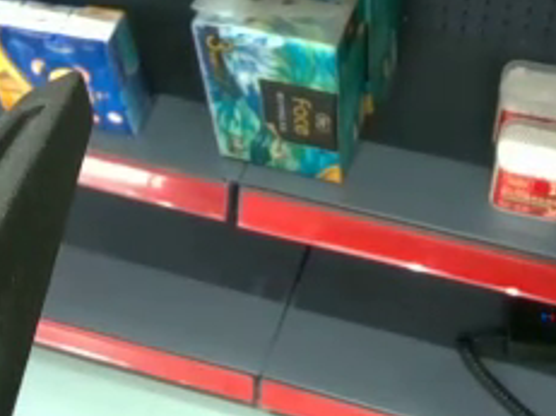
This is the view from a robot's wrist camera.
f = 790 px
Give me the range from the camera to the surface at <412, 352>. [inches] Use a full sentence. The camera is separated from the surface at <412, 352> by 42.2 in.
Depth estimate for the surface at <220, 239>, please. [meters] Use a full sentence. The surface at <220, 239> lies at roughly 1.212 m from the camera.
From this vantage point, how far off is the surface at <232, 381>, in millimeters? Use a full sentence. The camera is separated from the surface at <232, 381> by 1104 mm.
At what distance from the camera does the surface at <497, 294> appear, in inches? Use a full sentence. The surface at <497, 294> has a depth from the camera of 43.6 in.
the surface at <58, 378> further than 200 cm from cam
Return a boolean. false
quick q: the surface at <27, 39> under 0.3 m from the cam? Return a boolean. false
